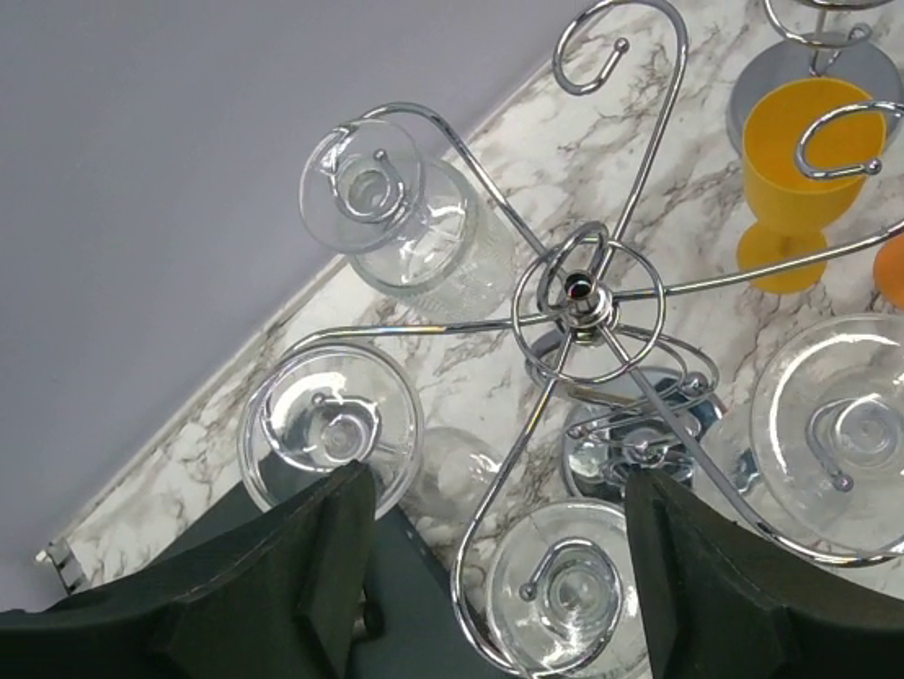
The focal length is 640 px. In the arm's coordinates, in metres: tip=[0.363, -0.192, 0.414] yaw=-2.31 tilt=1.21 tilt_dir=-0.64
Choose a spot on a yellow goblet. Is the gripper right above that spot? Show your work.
Yellow goblet: at (792, 204)
Going straight down, the gripper lands at: (545, 513)
Error right in the picture ≈ 0.124 m
Error up in the picture ≈ 0.220 m
Picture right, in the arm's axes = (cos(yaw), sin(yaw)) = (cos(-2.31), sin(-2.31)) = (-0.674, -0.739)
Picture up, in the arm's axes = (-sin(yaw), cos(yaw)) = (0.739, -0.674)
Move = error right * picture right + error up * picture up = 0.124 * (-0.674, -0.739) + 0.220 * (0.739, -0.674) = (0.079, -0.240) m
Target = tip + move = (0.363, -0.192) + (0.079, -0.240) = (0.442, -0.432) m
Length of the move = sqrt(0.079^2 + (-0.240)^2) = 0.253 m
Lined up (within 0.02 m)? 0.253 >= 0.02, so no
